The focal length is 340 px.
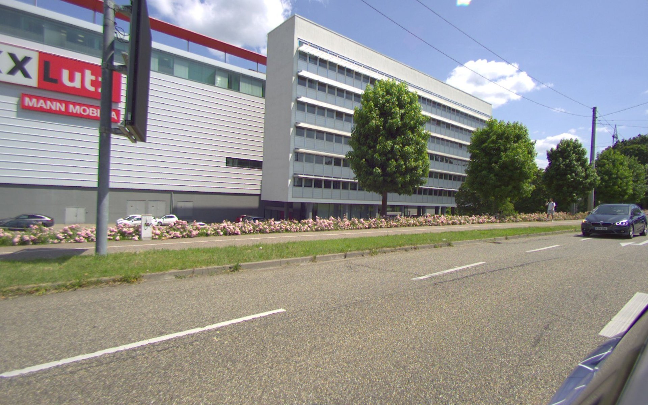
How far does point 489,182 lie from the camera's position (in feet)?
83.4

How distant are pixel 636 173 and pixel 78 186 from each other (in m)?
75.6

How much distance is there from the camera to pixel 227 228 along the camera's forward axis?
1284cm

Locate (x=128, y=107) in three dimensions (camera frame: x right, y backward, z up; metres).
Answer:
(-3.75, -6.57, 1.72)

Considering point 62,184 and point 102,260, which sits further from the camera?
point 62,184

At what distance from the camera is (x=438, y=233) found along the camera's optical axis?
13.6 m

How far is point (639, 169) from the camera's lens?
150ft

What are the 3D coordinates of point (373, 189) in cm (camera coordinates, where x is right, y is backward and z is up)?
(309, -1933, 53)

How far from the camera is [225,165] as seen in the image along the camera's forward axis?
57.5 metres

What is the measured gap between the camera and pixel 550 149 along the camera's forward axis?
110ft

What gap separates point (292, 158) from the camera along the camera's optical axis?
151 ft

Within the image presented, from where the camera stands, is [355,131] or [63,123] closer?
[355,131]

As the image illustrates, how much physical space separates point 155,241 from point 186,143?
46.7m

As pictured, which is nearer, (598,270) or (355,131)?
(598,270)

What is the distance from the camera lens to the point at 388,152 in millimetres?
18130

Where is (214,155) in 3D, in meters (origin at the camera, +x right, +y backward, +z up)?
(-17.70, -56.24, 6.98)

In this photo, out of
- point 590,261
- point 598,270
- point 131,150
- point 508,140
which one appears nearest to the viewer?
point 598,270

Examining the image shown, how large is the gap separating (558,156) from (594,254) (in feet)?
93.2

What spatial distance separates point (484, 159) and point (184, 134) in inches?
1745

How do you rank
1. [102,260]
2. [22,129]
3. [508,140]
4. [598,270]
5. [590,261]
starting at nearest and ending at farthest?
[102,260], [598,270], [590,261], [508,140], [22,129]

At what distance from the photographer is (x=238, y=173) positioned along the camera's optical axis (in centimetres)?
5893

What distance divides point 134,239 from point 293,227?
611 cm

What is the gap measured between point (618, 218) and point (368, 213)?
11.1 m
